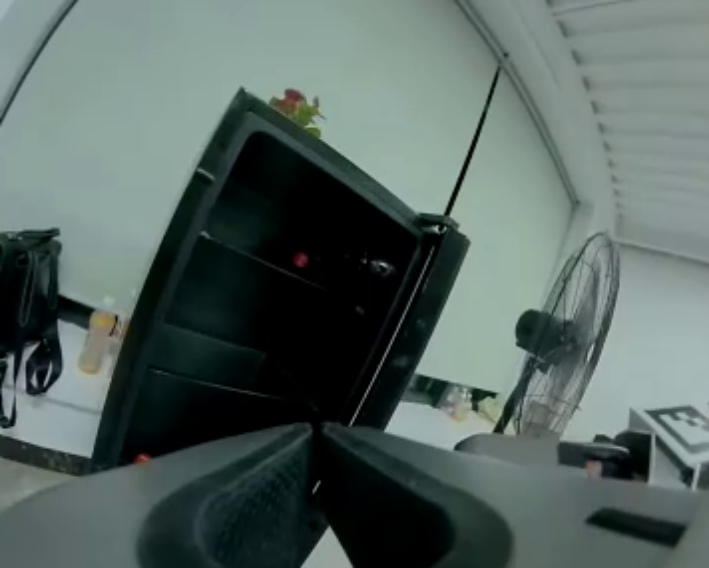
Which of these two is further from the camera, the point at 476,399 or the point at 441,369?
the point at 476,399

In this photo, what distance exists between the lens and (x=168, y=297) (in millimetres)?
292

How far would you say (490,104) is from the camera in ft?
5.218

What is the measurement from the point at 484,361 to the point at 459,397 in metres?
0.345

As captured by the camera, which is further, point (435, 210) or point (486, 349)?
point (486, 349)

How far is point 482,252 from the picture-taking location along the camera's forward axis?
1822 mm

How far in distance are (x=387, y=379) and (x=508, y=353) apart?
2.364 metres

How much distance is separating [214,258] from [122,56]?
28.92 inches

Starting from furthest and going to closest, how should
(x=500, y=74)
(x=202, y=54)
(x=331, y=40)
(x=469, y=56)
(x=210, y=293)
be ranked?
1. (x=500, y=74)
2. (x=469, y=56)
3. (x=331, y=40)
4. (x=202, y=54)
5. (x=210, y=293)

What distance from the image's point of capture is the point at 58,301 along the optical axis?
683mm

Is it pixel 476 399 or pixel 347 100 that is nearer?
pixel 347 100

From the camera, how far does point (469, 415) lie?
2.294 m

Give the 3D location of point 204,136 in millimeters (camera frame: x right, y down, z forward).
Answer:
(-462, -468, 811)

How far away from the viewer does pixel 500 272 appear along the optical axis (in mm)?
2007

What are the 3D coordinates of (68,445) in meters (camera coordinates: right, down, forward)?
(-0.821, 0.488, 0.586)

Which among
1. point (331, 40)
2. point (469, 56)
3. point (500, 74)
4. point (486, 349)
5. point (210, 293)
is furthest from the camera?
point (486, 349)

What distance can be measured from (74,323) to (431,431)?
1857 millimetres

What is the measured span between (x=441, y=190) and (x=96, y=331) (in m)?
1.529

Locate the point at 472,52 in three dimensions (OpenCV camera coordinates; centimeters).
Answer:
(70.7, -129.7, 142.7)

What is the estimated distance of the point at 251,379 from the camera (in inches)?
27.99

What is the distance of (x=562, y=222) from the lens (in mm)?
2540

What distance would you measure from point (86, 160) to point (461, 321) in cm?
198.0

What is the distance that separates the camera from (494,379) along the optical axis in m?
2.408
